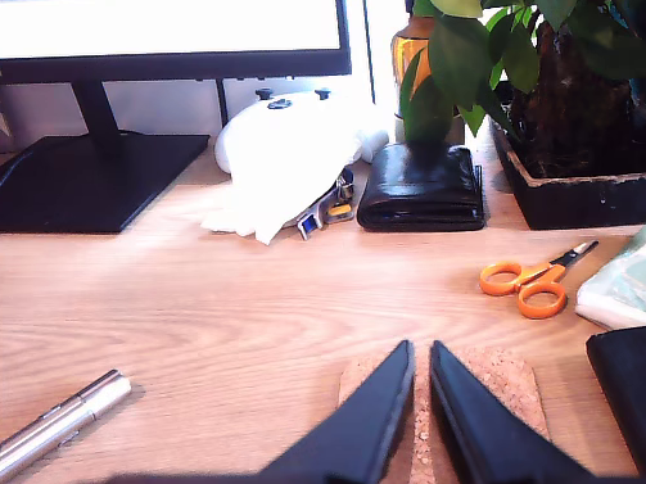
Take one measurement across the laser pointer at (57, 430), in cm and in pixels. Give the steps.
True size ≈ 1.6 cm
Edge pixels: (46, 414), (65, 441)
Size in the image = √((65 − 46)² + (441 − 414)²) = 33 px
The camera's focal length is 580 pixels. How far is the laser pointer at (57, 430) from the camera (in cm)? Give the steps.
Distance from the camera = focal length × true size / size in the image = 580 × 1.6 / 33 = 28.1 cm
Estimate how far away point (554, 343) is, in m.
0.318
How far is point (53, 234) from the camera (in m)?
0.456
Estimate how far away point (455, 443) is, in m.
0.092
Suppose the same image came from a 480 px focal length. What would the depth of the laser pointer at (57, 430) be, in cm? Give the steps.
Distance from the camera = focal length × true size / size in the image = 480 × 1.6 / 33 = 23.3 cm
